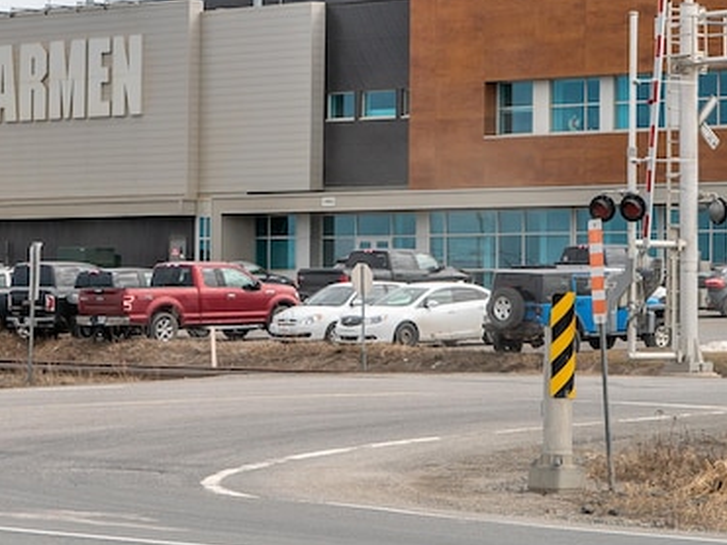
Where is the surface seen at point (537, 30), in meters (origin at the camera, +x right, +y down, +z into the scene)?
(5.90, -8.21, 69.50)

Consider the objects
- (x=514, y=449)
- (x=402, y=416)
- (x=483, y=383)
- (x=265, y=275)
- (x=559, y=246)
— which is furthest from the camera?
(x=559, y=246)

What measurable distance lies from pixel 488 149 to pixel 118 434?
48280 mm

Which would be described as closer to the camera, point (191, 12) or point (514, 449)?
point (514, 449)

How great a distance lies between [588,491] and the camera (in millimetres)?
18065

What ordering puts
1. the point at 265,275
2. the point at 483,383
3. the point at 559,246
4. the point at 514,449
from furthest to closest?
the point at 559,246
the point at 265,275
the point at 483,383
the point at 514,449

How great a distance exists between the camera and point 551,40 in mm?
69159

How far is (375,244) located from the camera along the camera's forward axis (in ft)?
239

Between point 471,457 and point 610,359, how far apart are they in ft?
52.7

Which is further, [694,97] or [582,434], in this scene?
[694,97]

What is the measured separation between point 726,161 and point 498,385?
34.7 metres

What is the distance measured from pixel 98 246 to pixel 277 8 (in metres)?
11.8

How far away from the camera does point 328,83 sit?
75373 millimetres

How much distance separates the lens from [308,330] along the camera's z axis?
147 feet

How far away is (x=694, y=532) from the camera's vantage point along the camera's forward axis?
15728mm

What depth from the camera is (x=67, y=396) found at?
1183 inches

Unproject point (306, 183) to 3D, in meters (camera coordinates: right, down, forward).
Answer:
(-2.08, -3.26, 74.49)

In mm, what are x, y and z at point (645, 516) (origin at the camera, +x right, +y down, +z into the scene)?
(2259, 1958, 16549)

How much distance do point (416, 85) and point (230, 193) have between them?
8702 mm

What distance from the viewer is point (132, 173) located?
77986 millimetres

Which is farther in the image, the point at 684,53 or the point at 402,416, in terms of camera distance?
the point at 684,53

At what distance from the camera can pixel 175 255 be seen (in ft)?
242

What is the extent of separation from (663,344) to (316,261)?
37.4 meters
